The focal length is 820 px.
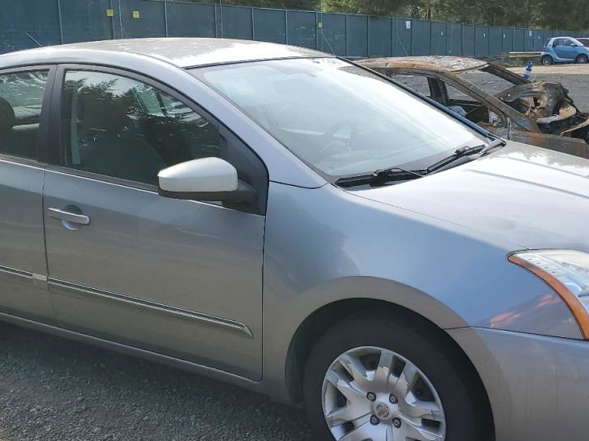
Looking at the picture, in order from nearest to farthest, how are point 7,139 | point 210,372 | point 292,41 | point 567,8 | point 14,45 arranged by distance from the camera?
point 210,372
point 7,139
point 14,45
point 292,41
point 567,8

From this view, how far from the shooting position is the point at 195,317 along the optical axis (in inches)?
135

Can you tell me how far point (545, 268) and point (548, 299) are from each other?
12 centimetres

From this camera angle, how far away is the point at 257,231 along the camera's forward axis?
324 cm

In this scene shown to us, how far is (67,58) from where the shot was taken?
13.2ft

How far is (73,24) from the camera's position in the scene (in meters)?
26.2

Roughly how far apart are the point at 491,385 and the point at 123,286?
1.69m

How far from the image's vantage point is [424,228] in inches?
116

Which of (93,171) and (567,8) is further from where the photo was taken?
(567,8)

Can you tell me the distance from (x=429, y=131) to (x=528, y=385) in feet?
5.42

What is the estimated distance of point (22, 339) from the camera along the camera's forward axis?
4866mm

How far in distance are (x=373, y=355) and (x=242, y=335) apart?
0.59 metres

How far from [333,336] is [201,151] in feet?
3.25

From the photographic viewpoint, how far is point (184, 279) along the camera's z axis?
3427 millimetres

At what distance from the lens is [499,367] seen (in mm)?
2737

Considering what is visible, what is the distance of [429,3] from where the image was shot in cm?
6536

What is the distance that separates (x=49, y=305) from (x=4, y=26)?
2219 cm

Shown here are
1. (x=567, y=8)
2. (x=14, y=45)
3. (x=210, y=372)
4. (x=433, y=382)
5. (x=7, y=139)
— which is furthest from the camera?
(x=567, y=8)

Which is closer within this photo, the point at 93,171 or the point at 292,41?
the point at 93,171

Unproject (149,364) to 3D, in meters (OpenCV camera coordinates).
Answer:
(-0.79, 0.79, 4.42)

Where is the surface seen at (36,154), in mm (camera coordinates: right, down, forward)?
(-1240, -313, 3972)

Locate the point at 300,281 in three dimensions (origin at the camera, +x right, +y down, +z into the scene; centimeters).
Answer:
(2, 23, 312)

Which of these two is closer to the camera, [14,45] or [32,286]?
[32,286]
